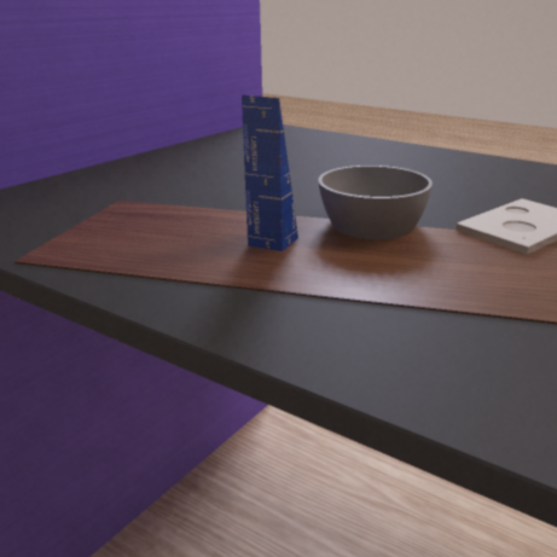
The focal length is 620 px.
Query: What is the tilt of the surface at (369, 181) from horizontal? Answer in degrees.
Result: 76
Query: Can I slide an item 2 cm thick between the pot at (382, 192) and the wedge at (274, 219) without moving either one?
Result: Yes
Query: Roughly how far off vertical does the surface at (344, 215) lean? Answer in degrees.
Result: 18
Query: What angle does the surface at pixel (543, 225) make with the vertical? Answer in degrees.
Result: 90
